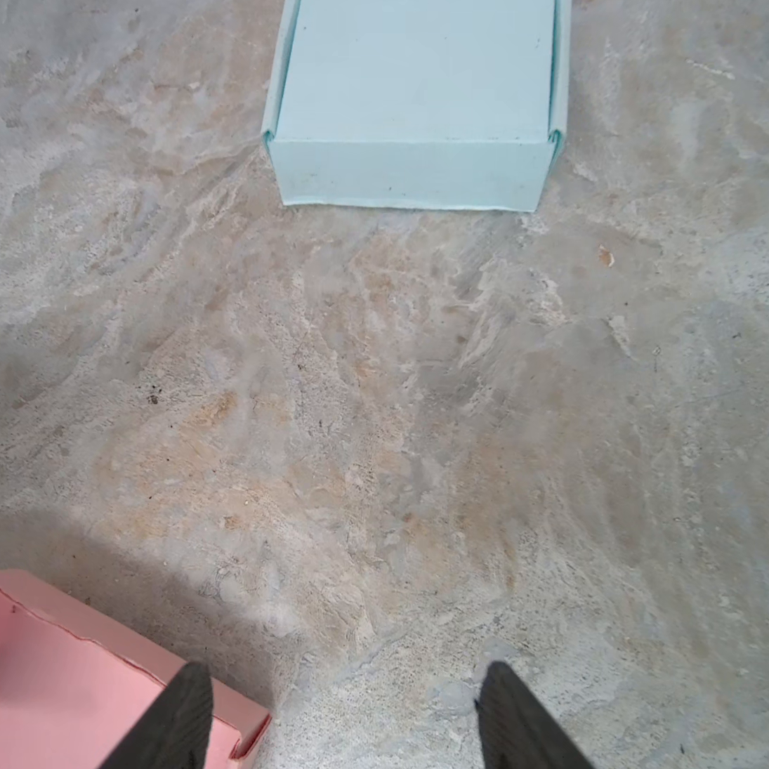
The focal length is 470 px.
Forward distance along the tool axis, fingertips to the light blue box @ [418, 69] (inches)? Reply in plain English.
The fingertips would come level with the light blue box @ [418, 69] after a forward move of 9.5 inches.

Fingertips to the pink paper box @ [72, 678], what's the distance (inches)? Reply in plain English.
The distance from the fingertips to the pink paper box @ [72, 678] is 8.5 inches.

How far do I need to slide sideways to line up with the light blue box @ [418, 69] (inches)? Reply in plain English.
To line the gripper up with the light blue box @ [418, 69], it needs to move 1.9 inches to the right.

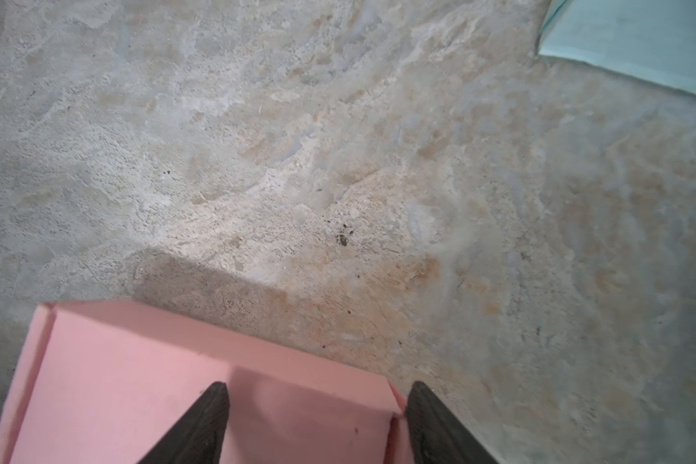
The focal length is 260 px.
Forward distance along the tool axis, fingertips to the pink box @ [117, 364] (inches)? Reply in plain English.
The fingertips would come level with the pink box after a forward move of 0.6 inches.

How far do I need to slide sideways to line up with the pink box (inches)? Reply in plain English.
To line the gripper up with the pink box, it needs to move 3.0 inches to the left.

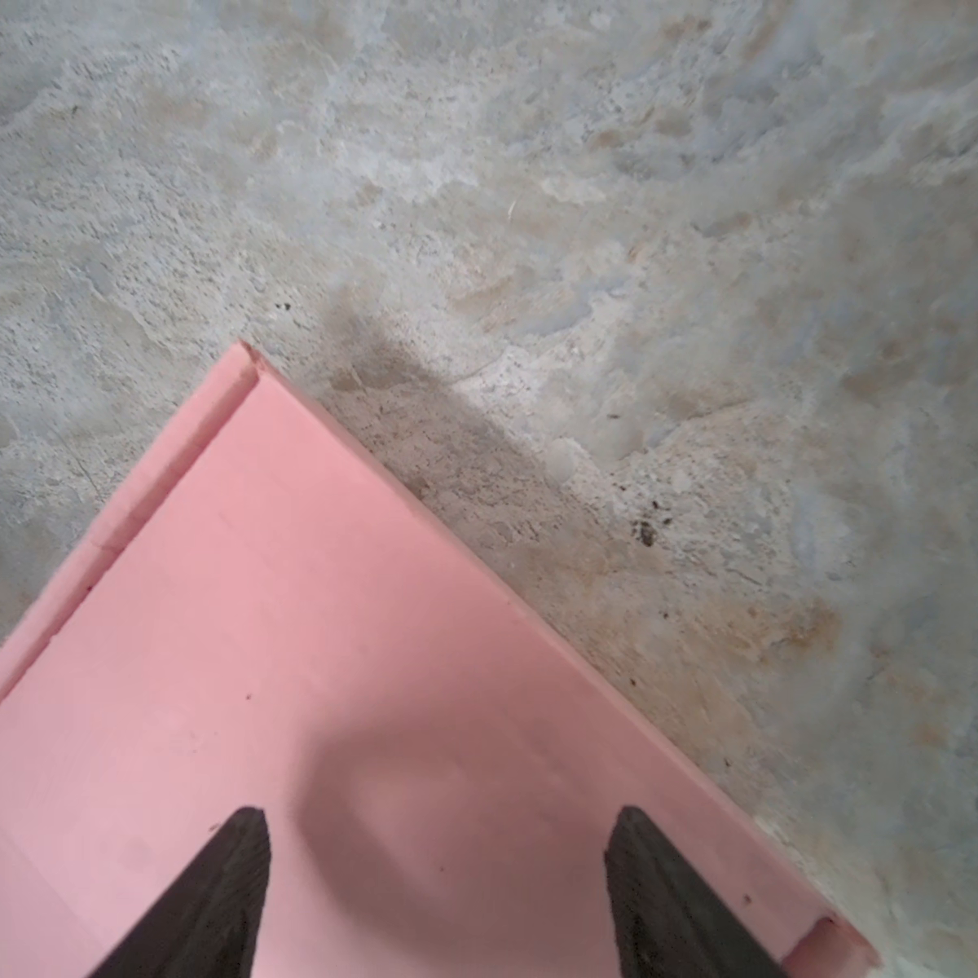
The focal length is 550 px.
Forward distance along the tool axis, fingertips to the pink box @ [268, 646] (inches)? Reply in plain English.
The fingertips would come level with the pink box after a forward move of 1.0 inches.

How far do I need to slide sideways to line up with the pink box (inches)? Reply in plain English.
To line the gripper up with the pink box, it needs to move 1.2 inches to the left.

